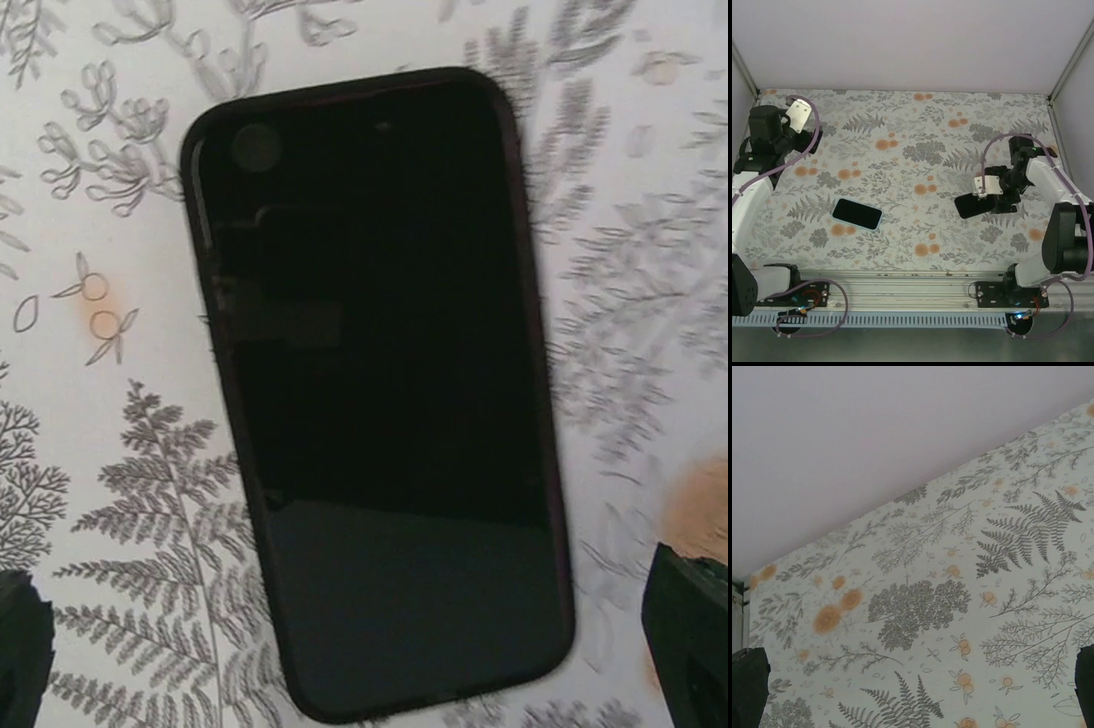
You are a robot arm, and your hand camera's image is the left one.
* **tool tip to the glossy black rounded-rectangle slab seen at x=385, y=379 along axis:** 3 inches
